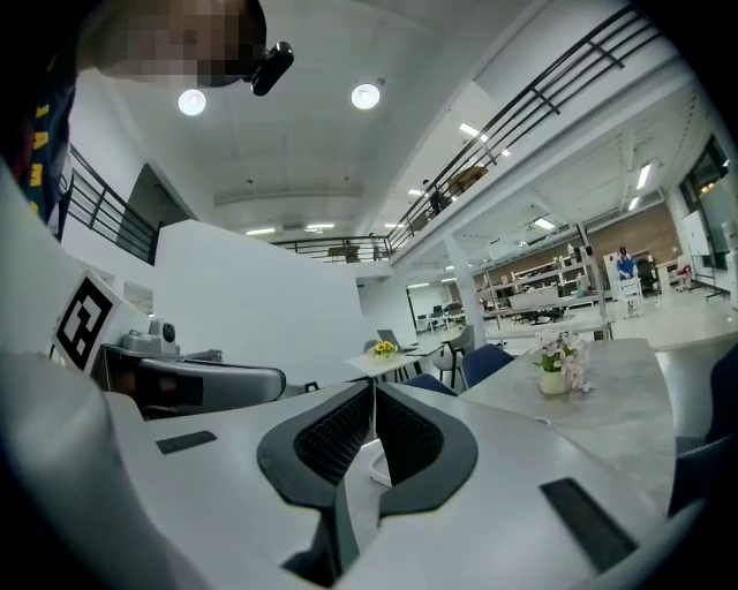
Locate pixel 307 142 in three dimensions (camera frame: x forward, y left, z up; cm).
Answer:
(360.5, 170.1, 423.8)

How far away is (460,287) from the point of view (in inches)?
121.36

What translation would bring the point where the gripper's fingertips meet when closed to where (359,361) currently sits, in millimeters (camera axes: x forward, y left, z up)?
(1462, 98, -525)

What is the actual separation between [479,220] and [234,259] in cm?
407.1

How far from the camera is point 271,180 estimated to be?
4471 mm

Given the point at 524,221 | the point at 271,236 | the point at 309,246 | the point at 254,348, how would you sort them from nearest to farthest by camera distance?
the point at 254,348, the point at 524,221, the point at 309,246, the point at 271,236

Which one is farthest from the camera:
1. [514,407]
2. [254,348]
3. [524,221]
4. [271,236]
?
[271,236]

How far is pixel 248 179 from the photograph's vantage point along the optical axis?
4.108 metres

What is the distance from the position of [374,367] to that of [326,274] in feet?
6.933

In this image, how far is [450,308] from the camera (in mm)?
6900

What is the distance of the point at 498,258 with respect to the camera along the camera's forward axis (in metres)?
2.372

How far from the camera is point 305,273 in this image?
2.783 metres

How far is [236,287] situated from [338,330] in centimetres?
171.8

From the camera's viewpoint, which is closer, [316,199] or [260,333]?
[260,333]

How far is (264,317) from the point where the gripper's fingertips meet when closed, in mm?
2683

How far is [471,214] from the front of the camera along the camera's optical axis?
256.5 cm

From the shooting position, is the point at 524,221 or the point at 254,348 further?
the point at 524,221

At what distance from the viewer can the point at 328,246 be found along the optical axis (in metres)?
5.152

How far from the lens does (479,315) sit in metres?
2.875

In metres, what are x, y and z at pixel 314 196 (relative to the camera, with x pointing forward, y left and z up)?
(5.464, 1.978, 3.624)

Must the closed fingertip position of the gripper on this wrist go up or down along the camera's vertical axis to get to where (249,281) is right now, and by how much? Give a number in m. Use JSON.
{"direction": "up", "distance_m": 0.312}

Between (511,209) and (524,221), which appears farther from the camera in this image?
(524,221)

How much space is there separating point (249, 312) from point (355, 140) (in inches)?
199.07

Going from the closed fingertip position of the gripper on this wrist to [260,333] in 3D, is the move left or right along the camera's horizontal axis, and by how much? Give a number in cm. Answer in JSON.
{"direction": "left", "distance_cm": 156.7}

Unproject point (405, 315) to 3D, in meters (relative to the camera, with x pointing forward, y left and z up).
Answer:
(6.503, -1.319, -0.605)

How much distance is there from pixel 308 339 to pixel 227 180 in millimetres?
5639

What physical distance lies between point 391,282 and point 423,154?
435.9cm
